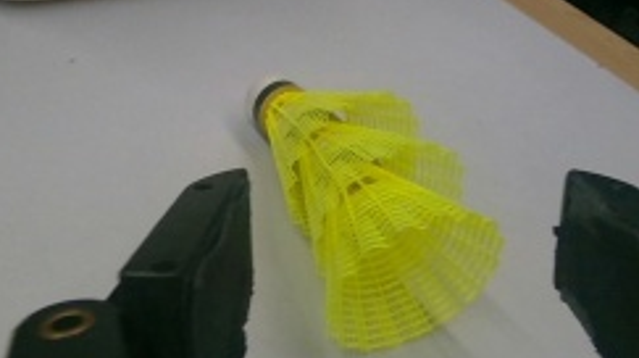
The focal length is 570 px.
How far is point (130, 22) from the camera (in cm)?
31.0
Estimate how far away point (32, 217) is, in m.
0.213
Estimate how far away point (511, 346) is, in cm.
21.6
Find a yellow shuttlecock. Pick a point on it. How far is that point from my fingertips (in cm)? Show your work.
Where the fingertips would meet: pixel (401, 207), depth ~ 11.2 cm
Yellow shuttlecock: pixel (358, 219), depth ~ 18.2 cm
Forward = object depth - fingertip depth = 18.2 - 11.2 = 7.0 cm
Right of the fingertips ~ -0.8 cm
Down from the fingertips ~ 0.8 cm
Distance = sqrt(forward**2 + right**2 + down**2) = sqrt(7.0**2 + (-0.8)**2 + 0.8**2) = 7.1 cm
